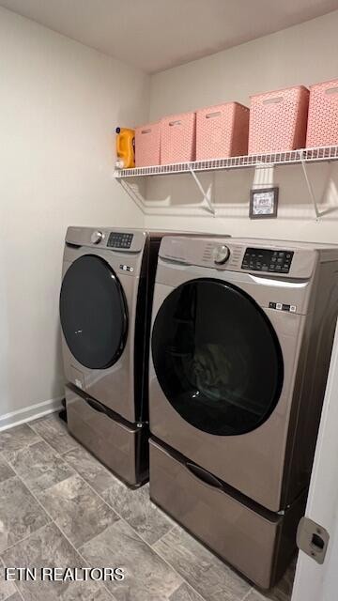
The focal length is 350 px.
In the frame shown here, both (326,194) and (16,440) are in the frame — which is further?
(16,440)

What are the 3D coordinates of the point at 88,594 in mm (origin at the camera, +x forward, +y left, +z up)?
(1300, 296, -1085)

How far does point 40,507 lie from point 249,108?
7.57ft

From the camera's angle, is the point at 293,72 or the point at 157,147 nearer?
the point at 293,72

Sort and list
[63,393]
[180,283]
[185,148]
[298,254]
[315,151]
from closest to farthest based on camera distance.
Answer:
[298,254]
[180,283]
[315,151]
[185,148]
[63,393]

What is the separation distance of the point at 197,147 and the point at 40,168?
945 mm

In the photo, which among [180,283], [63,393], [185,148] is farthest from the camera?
[63,393]

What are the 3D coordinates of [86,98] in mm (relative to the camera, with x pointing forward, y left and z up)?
(2246, 523, 1289)

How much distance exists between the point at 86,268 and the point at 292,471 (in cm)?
127

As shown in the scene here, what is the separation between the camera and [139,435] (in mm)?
1720

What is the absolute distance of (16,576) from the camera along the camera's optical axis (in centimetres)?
136

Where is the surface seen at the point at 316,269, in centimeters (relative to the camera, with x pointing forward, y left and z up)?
(103, -43, 9)

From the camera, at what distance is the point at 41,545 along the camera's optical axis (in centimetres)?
148

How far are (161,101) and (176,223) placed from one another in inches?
35.0

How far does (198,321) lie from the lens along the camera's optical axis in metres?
1.33

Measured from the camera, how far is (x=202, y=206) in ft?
7.77

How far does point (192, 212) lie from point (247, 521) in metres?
1.83

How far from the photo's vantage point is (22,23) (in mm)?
1906

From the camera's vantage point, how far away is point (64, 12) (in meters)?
1.84

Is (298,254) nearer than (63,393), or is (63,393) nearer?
(298,254)

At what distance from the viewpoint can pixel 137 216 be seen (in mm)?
2734

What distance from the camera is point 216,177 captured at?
7.42 ft

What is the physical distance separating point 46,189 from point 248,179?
48.5 inches
